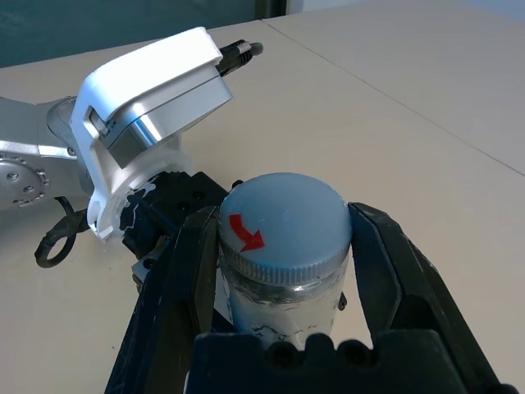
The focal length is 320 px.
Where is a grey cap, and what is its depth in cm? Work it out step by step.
Position in the image: (285, 225)
Endpoints: (219, 229), (351, 229)
Span in the image = 351 - 219 = 132 px
Physical span ≈ 4.6 cm
Depth = focal length * physical span / span in the image = 320 * 4.6 / 132 = 11.2 cm
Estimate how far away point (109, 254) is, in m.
0.294
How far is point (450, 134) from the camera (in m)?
0.446
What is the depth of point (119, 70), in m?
0.119
